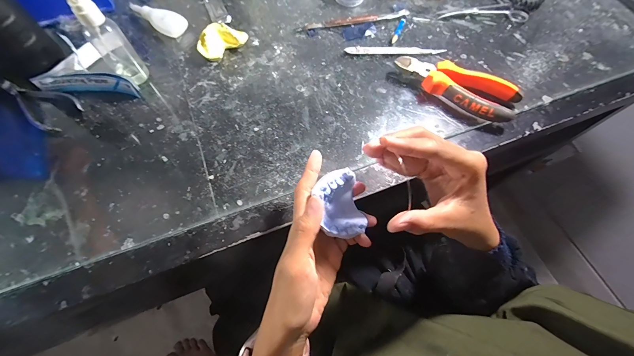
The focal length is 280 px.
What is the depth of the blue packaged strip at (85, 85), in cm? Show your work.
Edges: (30, 80), (139, 87)
Actual size parallel to the image plane: about 13.3 cm
Apparent size = sqrt((139 - 30)^2 + (87 - 80)^2) = 109 px
Depth = focal length * actual size / apparent size = 280 * 13.3 / 109 = 34.2 cm
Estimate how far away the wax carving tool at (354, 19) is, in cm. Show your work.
Edges: (298, 29), (409, 13)
Actual size parallel to the image plane: about 16.6 cm
Apparent size = sqrt((409 - 298)^2 + (29 - 13)^2) = 112 px
Depth = focal length * actual size / apparent size = 280 * 16.6 / 112 = 41.5 cm
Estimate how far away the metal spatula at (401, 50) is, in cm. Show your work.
Edges: (343, 50), (446, 50)
Actual size parallel to the image plane: about 14.3 cm
Apparent size = 446 - 343 = 103 px
Depth = focal length * actual size / apparent size = 280 * 14.3 / 103 = 38.9 cm
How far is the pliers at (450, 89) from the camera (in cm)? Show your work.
Edges: (395, 60), (520, 101)
Actual size parallel to the image plane: about 16.5 cm
Apparent size = sqrt((520 - 395)^2 + (101 - 60)^2) = 132 px
Depth = focal length * actual size / apparent size = 280 * 16.5 / 132 = 35.0 cm
